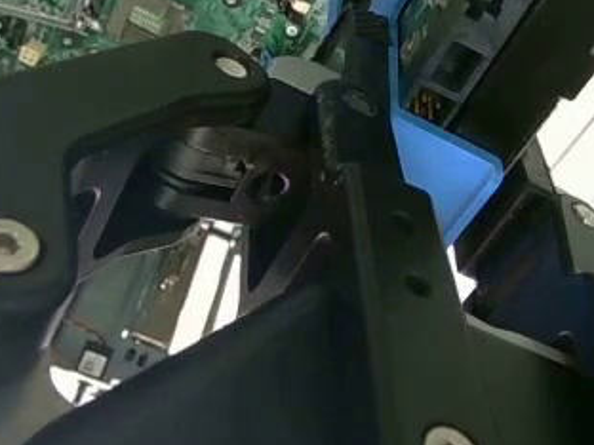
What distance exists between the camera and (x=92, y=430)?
2.61 inches

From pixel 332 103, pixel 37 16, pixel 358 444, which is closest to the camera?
pixel 358 444

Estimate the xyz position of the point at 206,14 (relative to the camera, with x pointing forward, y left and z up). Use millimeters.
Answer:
(438, 53, 122)

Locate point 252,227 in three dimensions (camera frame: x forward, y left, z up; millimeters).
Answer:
(120, 7, 0)

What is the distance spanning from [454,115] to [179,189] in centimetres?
4.7

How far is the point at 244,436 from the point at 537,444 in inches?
1.26

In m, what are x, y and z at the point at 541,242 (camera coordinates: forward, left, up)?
(0.122, -0.040, -0.003)

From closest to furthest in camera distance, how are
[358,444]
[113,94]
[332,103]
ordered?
[358,444], [113,94], [332,103]

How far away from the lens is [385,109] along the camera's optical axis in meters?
0.12

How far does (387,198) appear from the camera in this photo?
0.10 meters

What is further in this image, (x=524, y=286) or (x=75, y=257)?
(x=524, y=286)

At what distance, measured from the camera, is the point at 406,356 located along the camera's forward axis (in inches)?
2.95

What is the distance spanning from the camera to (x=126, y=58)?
4.01 inches

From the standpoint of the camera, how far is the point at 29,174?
0.260ft

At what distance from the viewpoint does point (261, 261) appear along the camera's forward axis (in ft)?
0.38

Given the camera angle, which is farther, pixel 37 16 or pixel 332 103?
pixel 37 16

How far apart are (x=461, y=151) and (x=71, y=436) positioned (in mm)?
78

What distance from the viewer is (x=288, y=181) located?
0.12m

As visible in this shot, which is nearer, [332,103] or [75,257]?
[75,257]

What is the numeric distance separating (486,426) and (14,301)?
0.04 metres

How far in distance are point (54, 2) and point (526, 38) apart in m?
0.39

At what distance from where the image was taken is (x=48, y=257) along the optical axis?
0.238 ft

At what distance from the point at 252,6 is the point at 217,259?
181mm
